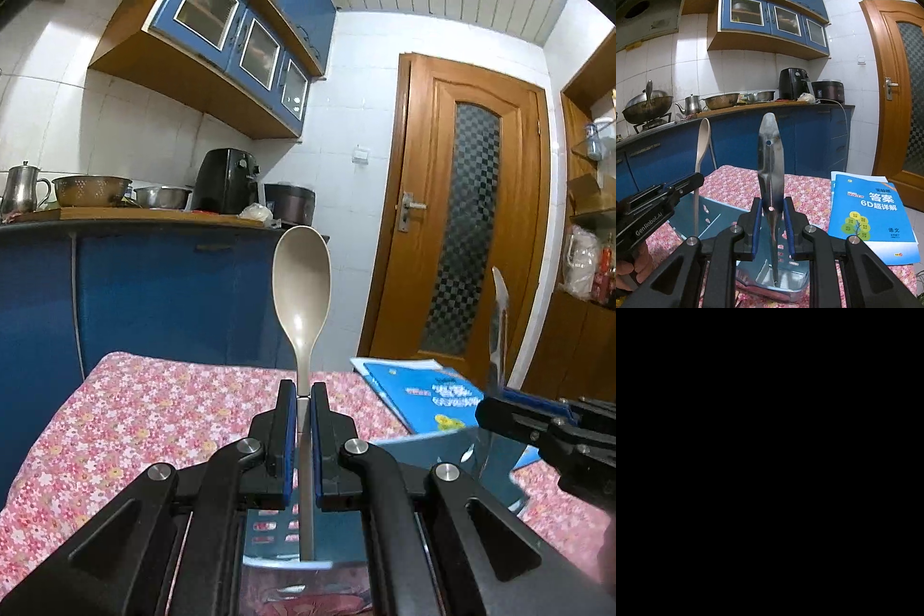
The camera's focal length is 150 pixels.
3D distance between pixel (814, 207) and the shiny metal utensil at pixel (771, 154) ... 0.237 metres
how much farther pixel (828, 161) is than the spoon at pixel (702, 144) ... 0.948 metres
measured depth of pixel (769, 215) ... 0.109 metres
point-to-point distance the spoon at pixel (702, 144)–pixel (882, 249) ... 0.322 metres
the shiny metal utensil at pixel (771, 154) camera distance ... 0.113 metres
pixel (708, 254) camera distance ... 0.057 metres
